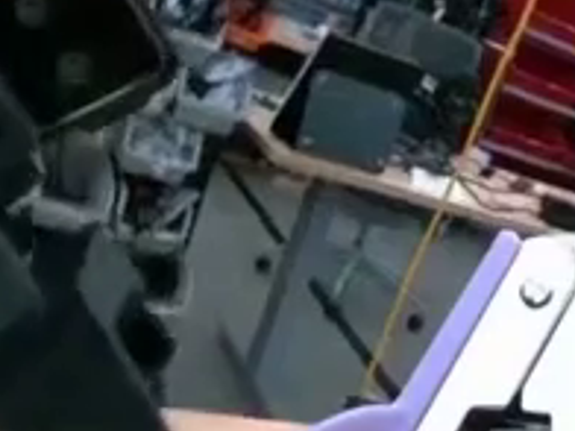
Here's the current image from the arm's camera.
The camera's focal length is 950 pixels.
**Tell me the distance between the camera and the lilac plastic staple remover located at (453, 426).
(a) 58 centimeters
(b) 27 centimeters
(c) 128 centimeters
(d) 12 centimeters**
(d) 12 centimeters

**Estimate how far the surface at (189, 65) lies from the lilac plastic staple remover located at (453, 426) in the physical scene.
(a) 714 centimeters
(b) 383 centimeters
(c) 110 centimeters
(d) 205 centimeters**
(d) 205 centimeters

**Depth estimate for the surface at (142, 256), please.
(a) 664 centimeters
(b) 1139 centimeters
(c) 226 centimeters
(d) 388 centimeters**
(c) 226 centimeters

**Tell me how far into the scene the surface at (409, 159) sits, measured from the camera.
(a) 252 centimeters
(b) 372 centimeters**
(a) 252 centimeters

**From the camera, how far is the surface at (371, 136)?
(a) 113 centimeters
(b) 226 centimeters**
(b) 226 centimeters

